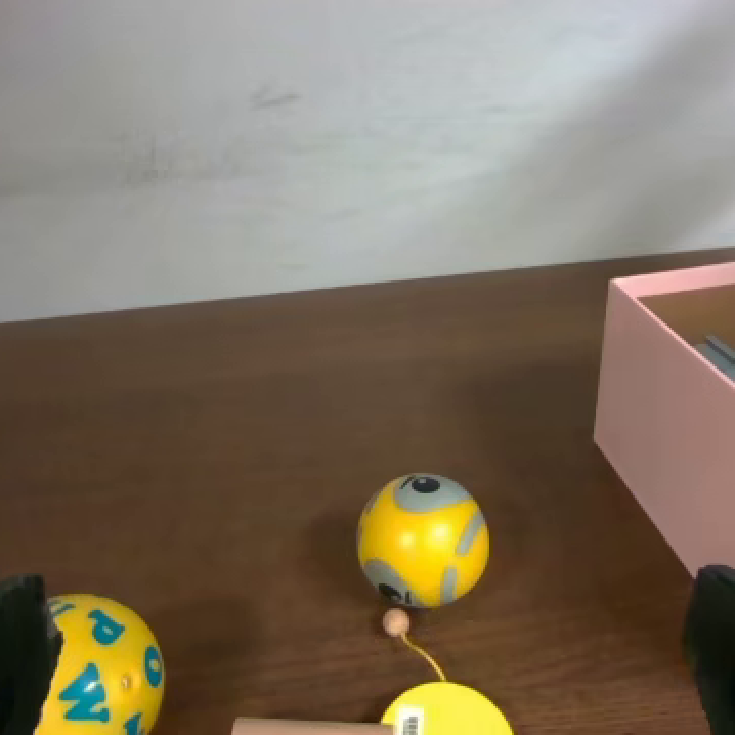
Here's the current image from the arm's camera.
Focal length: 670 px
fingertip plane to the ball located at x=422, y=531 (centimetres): 14
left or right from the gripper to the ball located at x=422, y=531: right
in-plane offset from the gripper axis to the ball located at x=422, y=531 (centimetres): right 2 and down 11
